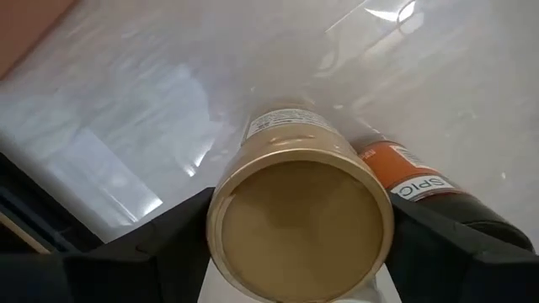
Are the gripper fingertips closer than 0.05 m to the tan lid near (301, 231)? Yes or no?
yes
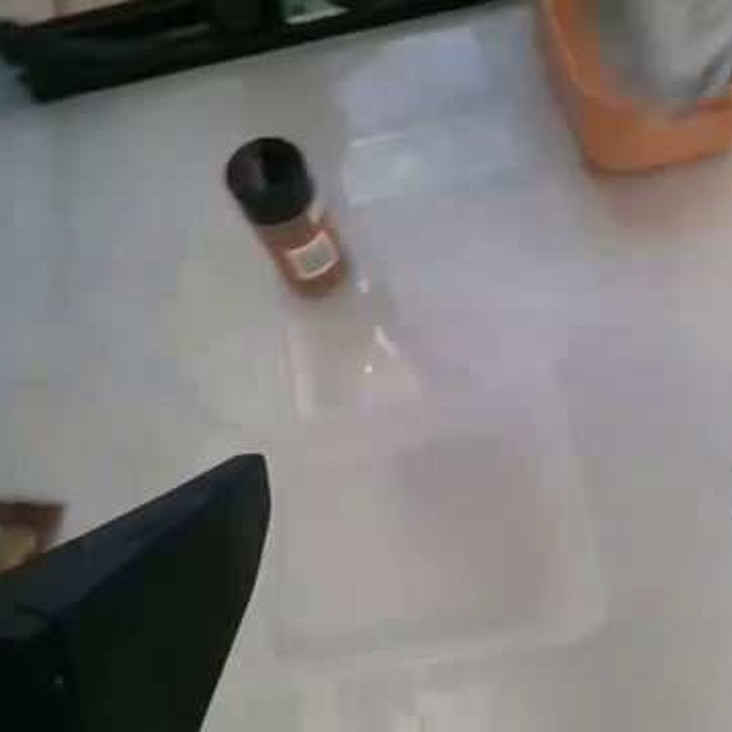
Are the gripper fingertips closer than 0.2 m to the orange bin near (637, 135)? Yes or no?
no
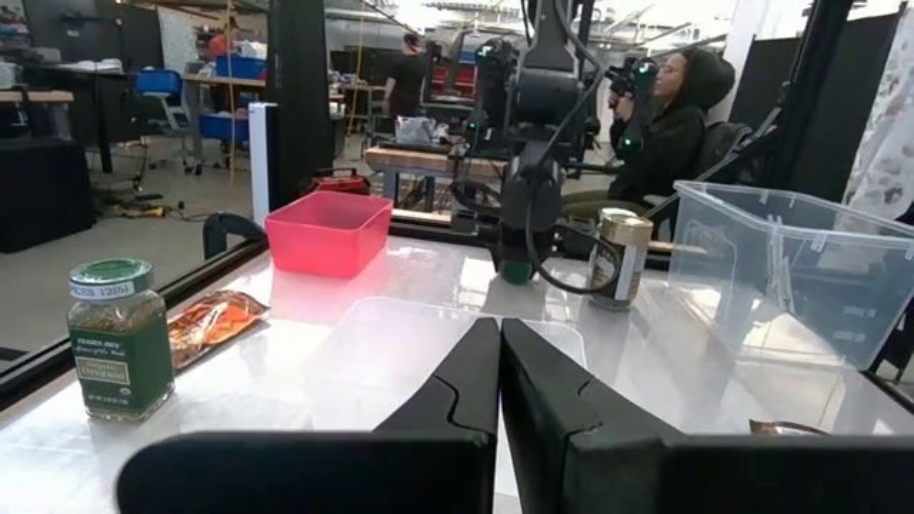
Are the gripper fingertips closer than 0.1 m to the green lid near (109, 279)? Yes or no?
no
